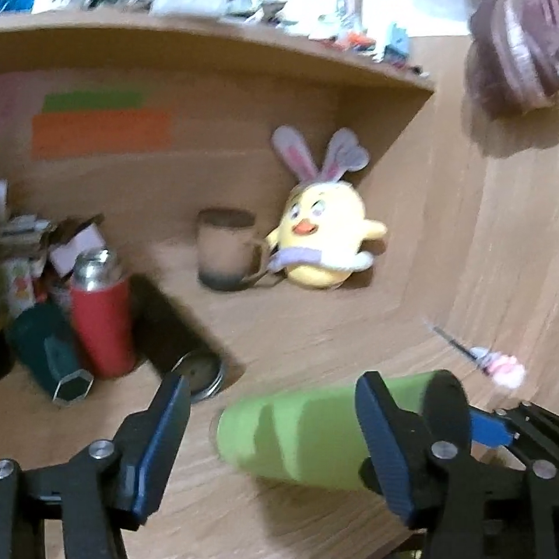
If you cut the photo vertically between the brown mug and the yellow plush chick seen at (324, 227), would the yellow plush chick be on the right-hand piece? yes
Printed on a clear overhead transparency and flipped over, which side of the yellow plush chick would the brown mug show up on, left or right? right
